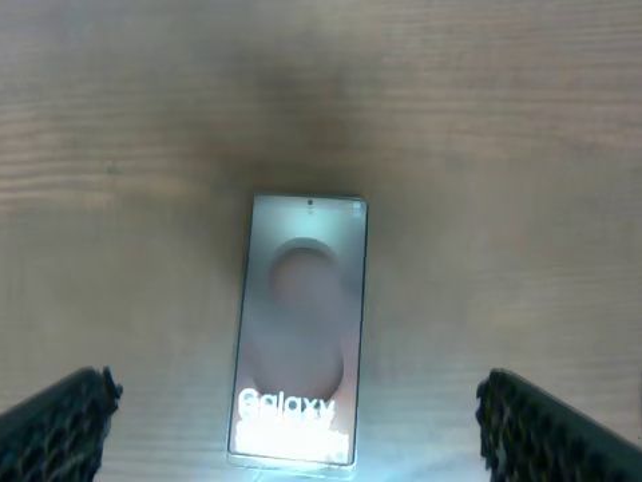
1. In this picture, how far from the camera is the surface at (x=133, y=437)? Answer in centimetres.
26.0 cm
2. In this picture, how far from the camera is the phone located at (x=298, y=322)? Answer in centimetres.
26.8 cm
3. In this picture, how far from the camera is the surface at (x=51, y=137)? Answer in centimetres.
29.6 cm
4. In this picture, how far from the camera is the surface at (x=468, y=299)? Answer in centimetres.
28.1 cm
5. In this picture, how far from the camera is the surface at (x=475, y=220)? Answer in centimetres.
29.1 cm
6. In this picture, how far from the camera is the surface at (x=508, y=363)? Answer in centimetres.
27.4 cm
